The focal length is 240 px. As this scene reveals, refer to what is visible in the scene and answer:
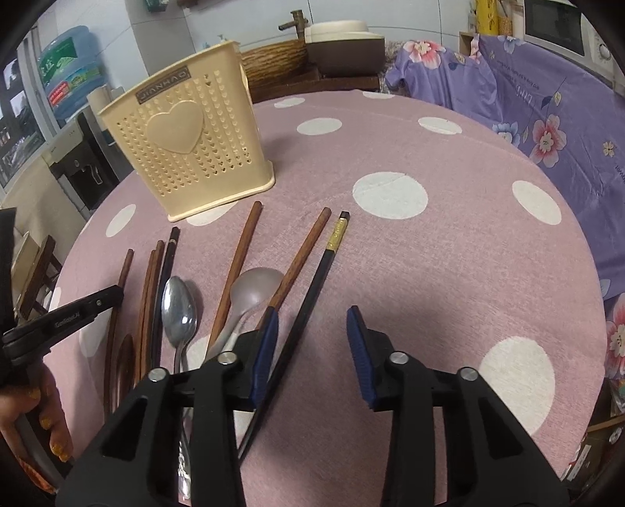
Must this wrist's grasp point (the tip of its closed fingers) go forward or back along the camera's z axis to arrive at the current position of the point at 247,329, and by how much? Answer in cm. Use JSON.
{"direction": "forward", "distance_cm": 2.0}

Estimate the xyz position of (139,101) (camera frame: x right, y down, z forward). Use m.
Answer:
(-0.148, -0.128, 0.134)

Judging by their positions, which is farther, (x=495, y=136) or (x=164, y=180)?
(x=495, y=136)

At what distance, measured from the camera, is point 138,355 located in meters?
0.142

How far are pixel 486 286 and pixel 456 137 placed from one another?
0.238m

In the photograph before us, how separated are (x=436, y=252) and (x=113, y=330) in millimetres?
290

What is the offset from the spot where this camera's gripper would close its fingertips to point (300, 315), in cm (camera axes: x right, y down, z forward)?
(-0.9, 0.3, 1.7)

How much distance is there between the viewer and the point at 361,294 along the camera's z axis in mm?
152

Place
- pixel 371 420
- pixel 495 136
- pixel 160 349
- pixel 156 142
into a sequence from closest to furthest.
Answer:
pixel 371 420
pixel 160 349
pixel 156 142
pixel 495 136

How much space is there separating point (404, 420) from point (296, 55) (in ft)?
2.924

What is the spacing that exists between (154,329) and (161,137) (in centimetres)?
16.6

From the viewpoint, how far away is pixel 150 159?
0.181 meters

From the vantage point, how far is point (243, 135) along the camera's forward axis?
0.193 meters

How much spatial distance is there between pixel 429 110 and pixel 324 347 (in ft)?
1.356

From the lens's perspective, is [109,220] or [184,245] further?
[109,220]

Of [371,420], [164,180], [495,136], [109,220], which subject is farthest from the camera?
[109,220]

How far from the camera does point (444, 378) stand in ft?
0.212

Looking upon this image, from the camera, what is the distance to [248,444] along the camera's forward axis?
0.329 feet

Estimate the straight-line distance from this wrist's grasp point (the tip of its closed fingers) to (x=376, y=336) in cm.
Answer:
4.7

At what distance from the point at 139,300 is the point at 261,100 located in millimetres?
692

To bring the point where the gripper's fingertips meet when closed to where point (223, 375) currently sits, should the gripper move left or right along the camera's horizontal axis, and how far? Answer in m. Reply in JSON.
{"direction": "left", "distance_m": 0.030}

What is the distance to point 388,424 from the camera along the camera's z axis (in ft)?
0.324

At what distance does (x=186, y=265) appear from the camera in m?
0.196

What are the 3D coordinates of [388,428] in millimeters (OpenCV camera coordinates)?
(40, 93, 97)

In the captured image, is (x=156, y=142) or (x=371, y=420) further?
(x=156, y=142)

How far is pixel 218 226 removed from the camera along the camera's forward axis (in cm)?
22.1

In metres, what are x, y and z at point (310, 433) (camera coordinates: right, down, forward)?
(-0.001, 0.098, 0.102)
